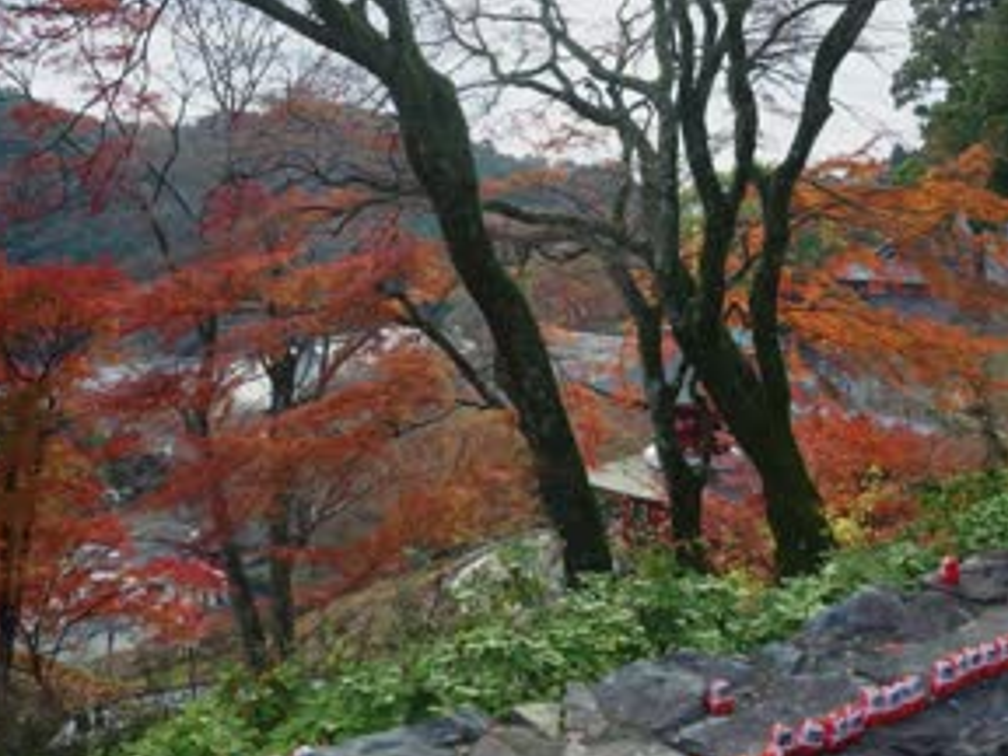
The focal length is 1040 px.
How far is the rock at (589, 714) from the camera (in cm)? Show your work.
Opposite edges: (585, 683), (585, 738)
True span ≈ 16.1 cm
Span in the image = 738 − 683 = 55 px
Depth = focal length × true span / span in the image = 1040 × 16.1 / 55 = 304.4 cm
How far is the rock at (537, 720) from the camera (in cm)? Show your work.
Opposite edges: (513, 716), (562, 716)
True span ≈ 14.1 cm
Span in the image = 562 − 513 = 49 px
Depth = focal length × true span / span in the image = 1040 × 14.1 / 49 = 299.3 cm
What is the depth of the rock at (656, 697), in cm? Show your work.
Opposite edges: (591, 689), (703, 702)
True span ≈ 33.4 cm
Span in the image = √((703 − 591)² + (702 − 689)²) = 113 px
Depth = focal length × true span / span in the image = 1040 × 33.4 / 113 = 307.4 cm
